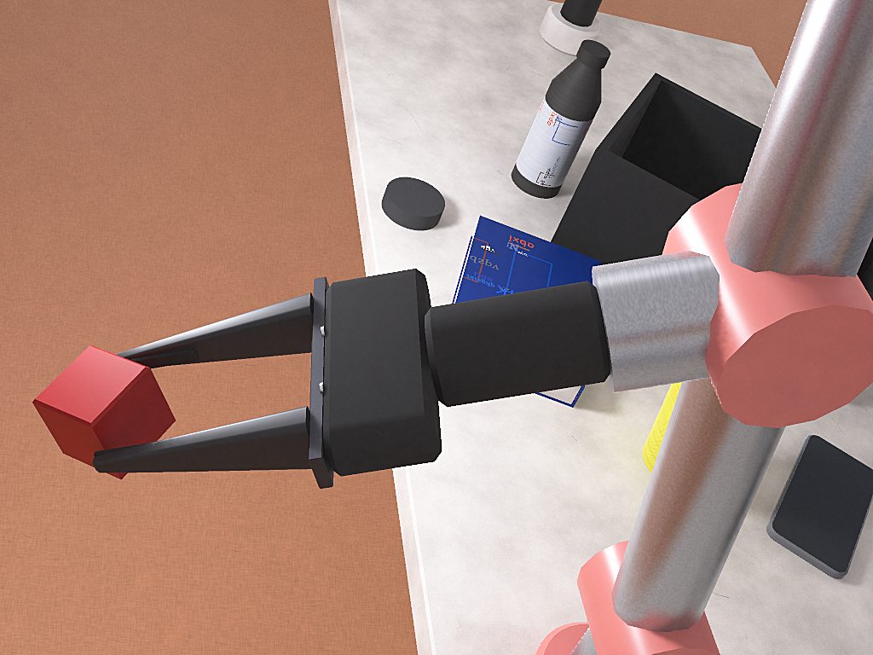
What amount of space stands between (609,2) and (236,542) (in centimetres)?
207.8

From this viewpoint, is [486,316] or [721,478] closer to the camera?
[486,316]

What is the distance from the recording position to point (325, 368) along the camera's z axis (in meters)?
0.50

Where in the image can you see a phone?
(823, 507)

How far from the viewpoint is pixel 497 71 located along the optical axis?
1.39 metres

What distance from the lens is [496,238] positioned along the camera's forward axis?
1.10 m

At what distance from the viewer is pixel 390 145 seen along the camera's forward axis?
3.952ft

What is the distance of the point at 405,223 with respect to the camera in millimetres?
1110

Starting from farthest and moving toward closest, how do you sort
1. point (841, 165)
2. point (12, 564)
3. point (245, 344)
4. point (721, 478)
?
point (12, 564), point (721, 478), point (245, 344), point (841, 165)

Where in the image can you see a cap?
(413, 204)

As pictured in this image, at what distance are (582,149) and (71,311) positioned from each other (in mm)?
849

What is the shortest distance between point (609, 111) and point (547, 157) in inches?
9.71

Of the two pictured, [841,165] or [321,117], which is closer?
[841,165]

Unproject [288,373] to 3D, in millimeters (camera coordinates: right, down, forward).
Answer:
(-225, 69, 1809)

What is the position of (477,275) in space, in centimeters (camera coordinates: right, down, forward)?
(3.7, -4.6, 105.2)

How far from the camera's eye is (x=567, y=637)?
0.79m

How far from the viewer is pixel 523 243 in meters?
1.11

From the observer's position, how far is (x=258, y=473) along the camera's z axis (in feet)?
5.42

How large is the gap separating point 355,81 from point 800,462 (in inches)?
23.75
